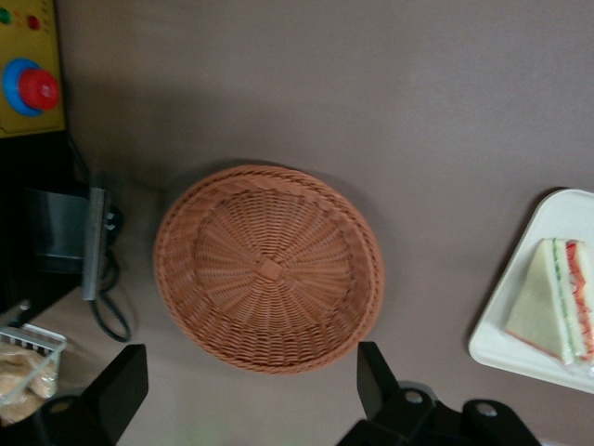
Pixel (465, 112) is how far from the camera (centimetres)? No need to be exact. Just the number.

41

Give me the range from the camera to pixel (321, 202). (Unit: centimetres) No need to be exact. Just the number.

43

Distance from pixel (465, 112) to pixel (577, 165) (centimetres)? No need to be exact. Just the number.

15

